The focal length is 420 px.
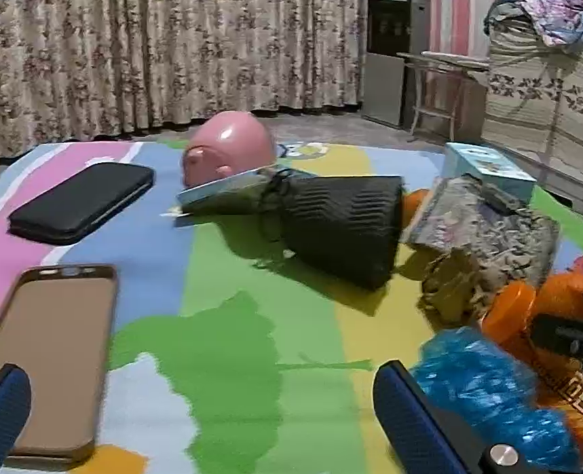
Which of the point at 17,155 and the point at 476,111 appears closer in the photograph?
the point at 17,155

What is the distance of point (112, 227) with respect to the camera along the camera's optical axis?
0.32 metres

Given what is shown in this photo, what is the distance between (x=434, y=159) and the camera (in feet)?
1.81

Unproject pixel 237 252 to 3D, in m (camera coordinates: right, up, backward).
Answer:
(-0.040, -0.012, -0.305)

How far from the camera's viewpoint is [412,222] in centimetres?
31.5

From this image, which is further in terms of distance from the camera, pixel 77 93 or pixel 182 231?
pixel 77 93

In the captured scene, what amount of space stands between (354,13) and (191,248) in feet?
10.05

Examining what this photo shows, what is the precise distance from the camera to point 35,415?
0.510ft

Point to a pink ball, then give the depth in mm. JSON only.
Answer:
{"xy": [233, 147], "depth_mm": 363}

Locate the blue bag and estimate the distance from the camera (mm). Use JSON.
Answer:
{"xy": [484, 401], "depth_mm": 144}

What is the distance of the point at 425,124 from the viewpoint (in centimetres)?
271.7

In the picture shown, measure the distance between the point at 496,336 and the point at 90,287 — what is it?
0.821 ft

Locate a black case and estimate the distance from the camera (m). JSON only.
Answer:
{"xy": [85, 202], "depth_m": 0.337}

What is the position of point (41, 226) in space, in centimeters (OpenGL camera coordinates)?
(-20.1, 1.0, -29.6)

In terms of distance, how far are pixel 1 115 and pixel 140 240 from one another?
6.765ft

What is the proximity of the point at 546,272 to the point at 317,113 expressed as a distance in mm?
2897

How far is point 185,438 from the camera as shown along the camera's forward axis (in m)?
0.17

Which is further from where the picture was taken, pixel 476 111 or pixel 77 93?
pixel 476 111

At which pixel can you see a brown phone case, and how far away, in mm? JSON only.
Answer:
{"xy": [58, 348], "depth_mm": 196}

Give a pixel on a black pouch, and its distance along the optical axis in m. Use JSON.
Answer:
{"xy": [343, 229], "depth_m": 0.265}

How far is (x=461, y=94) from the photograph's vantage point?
8.073 feet

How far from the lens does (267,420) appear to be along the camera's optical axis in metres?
0.18
